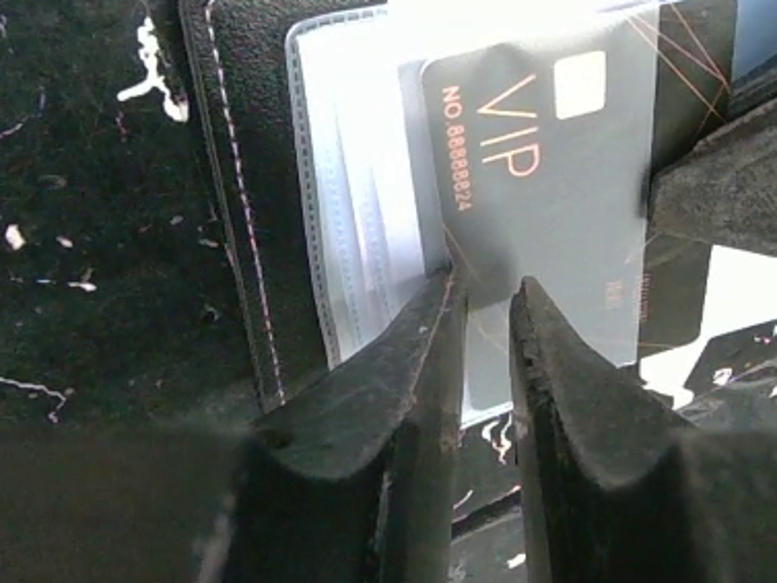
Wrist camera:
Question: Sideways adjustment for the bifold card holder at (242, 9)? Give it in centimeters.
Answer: 3.4 cm left

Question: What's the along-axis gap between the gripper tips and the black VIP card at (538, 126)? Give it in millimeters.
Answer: roughly 16 mm

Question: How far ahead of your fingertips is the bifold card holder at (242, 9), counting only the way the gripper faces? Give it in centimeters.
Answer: roughly 1.1 cm

